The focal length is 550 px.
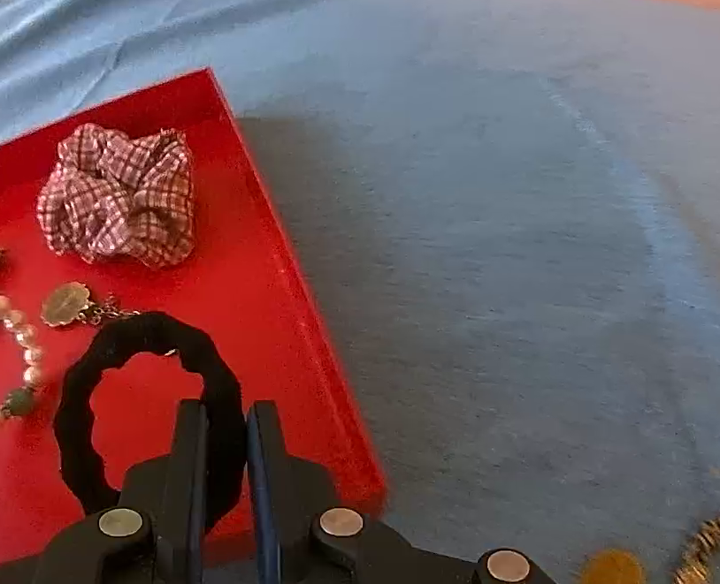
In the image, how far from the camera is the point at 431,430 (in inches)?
7.40

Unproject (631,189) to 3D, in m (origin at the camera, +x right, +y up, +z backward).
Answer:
(0.140, 0.048, -0.246)

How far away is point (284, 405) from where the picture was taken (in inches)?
7.62

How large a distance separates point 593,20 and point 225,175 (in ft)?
1.002

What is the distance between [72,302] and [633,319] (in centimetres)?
24.4

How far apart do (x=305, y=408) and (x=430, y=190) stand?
121 millimetres

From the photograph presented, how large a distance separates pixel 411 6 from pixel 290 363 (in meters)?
0.301

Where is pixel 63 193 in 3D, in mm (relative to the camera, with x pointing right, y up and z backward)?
(-138, 47, -225)

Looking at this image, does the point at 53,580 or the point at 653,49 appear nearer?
the point at 53,580

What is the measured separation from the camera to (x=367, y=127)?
0.286m

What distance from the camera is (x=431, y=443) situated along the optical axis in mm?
185

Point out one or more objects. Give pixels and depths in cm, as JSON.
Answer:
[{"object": "black scrunchie", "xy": [79, 399], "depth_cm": 12.3}, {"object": "checked scrunchie", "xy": [118, 196], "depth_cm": 21.2}]

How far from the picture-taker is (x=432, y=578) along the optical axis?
0.078 m

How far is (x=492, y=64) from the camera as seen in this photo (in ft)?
1.035

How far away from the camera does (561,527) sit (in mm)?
164

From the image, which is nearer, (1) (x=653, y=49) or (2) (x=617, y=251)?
(2) (x=617, y=251)

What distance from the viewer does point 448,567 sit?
0.262 feet

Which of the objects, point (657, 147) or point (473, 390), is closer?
point (473, 390)
